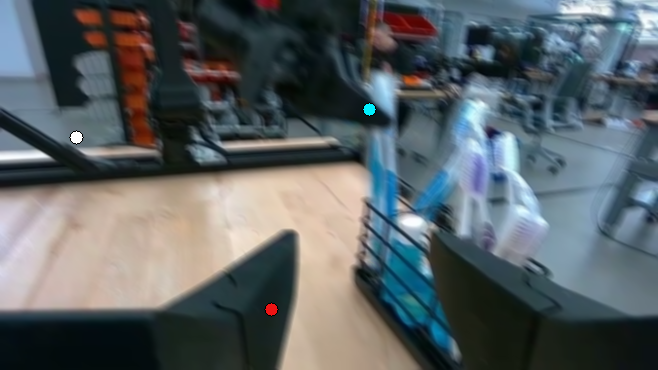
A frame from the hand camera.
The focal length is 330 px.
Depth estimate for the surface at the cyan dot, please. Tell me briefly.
Depth: 0.9 ft.
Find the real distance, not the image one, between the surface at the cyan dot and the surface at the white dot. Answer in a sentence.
I'd say 10.9 ft.
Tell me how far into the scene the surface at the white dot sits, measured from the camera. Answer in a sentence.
It's about 9.1 ft away.
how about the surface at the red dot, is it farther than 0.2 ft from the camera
Yes
